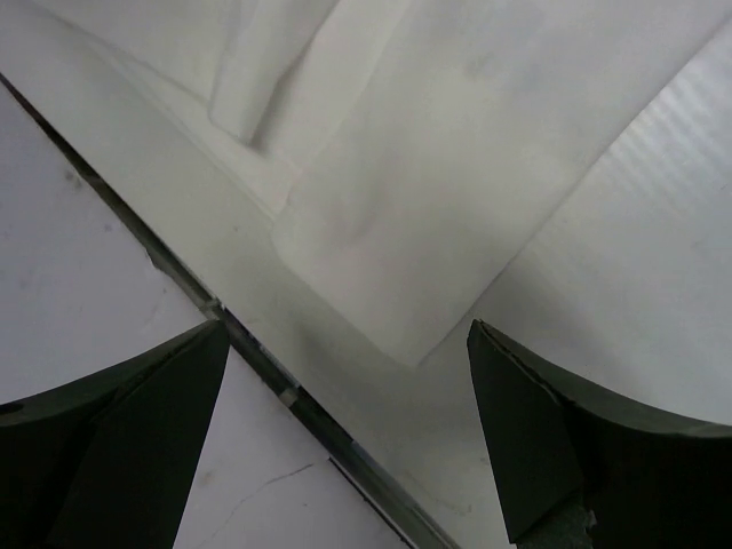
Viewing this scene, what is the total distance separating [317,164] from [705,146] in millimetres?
140

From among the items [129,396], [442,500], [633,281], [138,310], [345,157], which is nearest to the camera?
[129,396]

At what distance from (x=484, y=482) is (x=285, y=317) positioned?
11.9cm

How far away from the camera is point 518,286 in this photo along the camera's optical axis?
176 millimetres

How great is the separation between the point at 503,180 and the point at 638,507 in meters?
0.129

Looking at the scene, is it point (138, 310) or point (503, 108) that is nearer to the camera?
point (503, 108)

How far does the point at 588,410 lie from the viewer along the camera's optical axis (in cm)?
7.6

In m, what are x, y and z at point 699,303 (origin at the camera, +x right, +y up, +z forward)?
(0.118, -0.008, 0.157)

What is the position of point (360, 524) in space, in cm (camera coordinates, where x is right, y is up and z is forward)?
(-0.3, -12.4, 22.6)

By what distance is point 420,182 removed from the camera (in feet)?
0.586

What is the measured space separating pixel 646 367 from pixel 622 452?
127 mm

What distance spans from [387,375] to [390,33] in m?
0.142

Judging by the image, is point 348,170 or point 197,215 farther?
point 197,215

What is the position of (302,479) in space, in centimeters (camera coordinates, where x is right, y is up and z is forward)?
(-3.3, -10.3, 23.3)

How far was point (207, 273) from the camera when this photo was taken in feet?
0.740

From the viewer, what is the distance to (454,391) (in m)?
0.196

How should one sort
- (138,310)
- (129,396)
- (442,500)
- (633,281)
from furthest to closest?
1. (138,310)
2. (442,500)
3. (633,281)
4. (129,396)

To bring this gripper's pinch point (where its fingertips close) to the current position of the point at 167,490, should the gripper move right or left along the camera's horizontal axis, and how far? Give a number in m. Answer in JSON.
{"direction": "left", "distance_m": 0.041}

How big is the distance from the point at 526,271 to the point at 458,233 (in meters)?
0.030

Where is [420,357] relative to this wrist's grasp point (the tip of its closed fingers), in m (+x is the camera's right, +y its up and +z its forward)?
(0.030, -0.017, 0.048)

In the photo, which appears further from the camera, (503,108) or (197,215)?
(197,215)

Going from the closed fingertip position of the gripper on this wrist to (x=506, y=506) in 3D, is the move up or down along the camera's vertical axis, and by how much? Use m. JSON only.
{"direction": "down", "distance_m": 0.040}

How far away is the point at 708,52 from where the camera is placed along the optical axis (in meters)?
0.139

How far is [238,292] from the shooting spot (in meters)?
0.222

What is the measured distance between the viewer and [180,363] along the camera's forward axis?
0.112 m

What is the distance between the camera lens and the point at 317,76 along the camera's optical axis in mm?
182

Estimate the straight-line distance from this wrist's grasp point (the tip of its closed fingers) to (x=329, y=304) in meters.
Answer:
0.058
